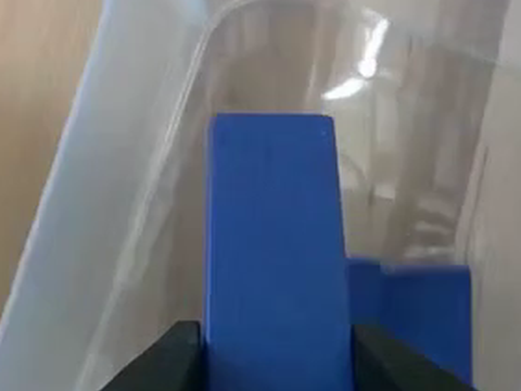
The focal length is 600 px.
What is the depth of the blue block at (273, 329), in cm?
9.9
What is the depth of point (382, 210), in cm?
17.2
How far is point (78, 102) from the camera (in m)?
0.180
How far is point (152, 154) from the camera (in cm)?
17.8
